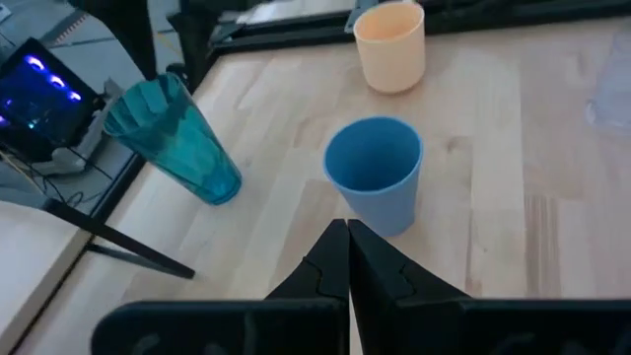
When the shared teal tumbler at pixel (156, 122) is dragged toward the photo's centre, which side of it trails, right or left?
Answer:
Left
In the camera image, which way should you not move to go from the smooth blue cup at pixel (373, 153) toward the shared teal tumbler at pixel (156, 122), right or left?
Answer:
Right
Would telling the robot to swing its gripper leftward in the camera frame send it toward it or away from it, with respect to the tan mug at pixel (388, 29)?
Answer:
Away from it
